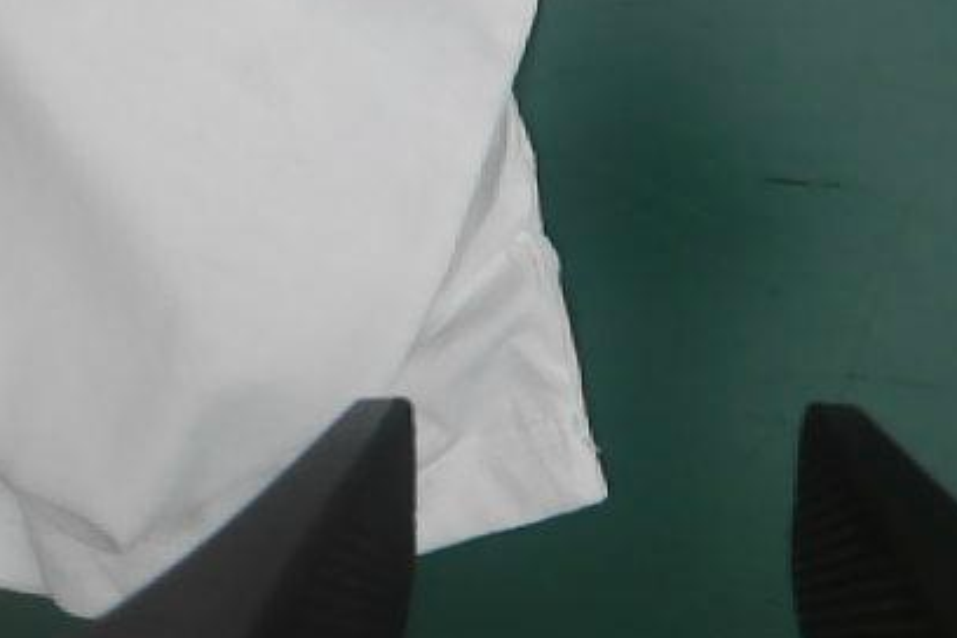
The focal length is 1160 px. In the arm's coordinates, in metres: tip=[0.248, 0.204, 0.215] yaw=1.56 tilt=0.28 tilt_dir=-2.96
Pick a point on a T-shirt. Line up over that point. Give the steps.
T-shirt: at (198, 141)
Going straight down, the gripper lands at: (629, 273)
Offset right in the image ≈ -0.091 m
Offset up in the image ≈ 0.027 m
Image right, in the arm's axes = (cos(yaw), sin(yaw)) = (cos(1.56), sin(1.56)) = (0.011, 1.000)
Image up, in the arm's axes = (-sin(yaw), cos(yaw)) = (-1.000, 0.011)
Move = offset right * image right + offset up * image up = -0.091 * (0.011, 1.000) + 0.027 * (-1.000, 0.011) = (-0.028, -0.091) m
Goal = tip + move = (0.248, 0.204) + (-0.028, -0.091) = (0.220, 0.113) m
Distance to move = sqrt((-0.028)^2 + (-0.091)^2) = 0.095 m
Lined up already (within 0.02 m)? 0.095 >= 0.02, so no
